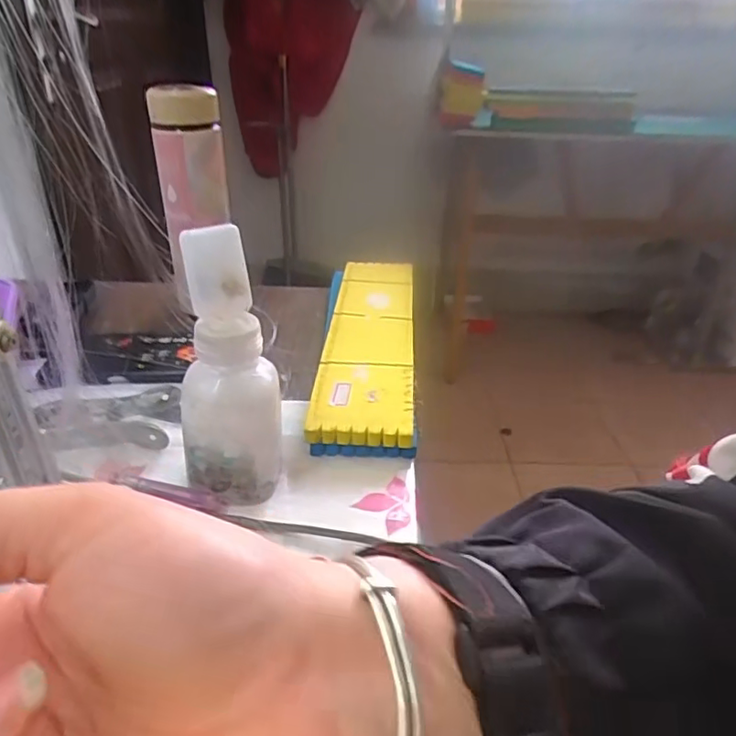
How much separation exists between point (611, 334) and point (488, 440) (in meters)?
0.572

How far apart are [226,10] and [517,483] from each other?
1.331m

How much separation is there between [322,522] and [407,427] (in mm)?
95

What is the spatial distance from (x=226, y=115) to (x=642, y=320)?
1.333 m

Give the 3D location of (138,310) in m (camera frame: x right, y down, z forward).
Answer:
(-0.240, -0.060, 0.616)

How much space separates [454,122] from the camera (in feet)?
4.175

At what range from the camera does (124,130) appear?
121.2 centimetres

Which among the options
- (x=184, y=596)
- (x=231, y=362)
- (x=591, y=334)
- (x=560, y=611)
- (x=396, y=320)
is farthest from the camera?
(x=591, y=334)

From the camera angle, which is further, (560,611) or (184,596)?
(560,611)

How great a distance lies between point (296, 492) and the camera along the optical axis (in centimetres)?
40.4

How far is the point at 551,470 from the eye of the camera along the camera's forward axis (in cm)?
139.6

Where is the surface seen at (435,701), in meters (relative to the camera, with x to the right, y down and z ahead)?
(0.015, 0.075, 0.132)

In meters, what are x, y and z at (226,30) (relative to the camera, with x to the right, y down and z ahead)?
(-0.356, -0.848, 1.476)

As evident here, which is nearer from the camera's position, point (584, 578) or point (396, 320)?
point (584, 578)

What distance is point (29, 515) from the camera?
0.127 meters

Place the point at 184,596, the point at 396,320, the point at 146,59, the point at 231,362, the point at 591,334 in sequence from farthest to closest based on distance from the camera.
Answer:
1. the point at 591,334
2. the point at 146,59
3. the point at 396,320
4. the point at 231,362
5. the point at 184,596

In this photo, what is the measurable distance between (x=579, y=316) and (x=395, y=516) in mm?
1550

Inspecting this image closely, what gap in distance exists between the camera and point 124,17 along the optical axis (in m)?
1.007

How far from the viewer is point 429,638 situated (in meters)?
0.139

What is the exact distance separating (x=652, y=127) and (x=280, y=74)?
2.984 ft

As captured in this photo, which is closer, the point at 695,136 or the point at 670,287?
the point at 695,136

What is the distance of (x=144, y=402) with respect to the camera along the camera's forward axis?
0.467 meters

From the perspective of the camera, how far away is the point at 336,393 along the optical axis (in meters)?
0.459
